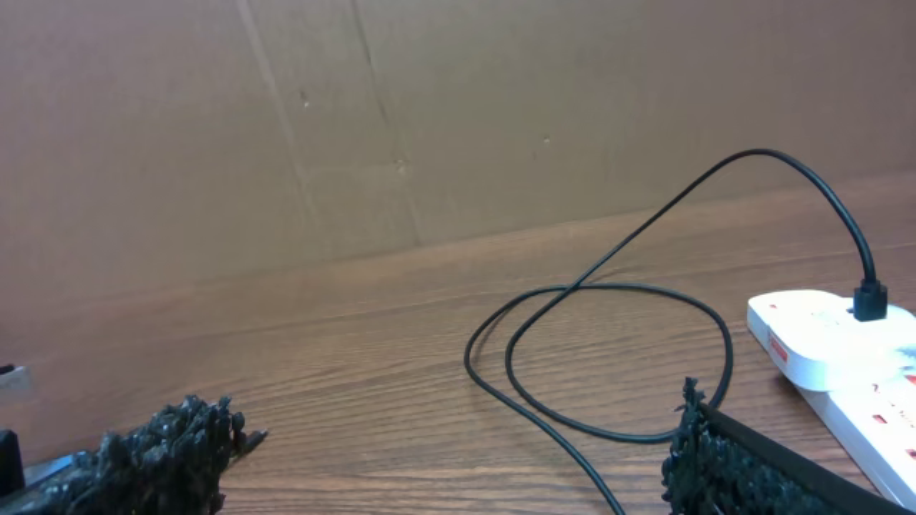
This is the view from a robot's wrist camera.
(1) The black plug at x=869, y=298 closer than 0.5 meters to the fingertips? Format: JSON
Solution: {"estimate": true}
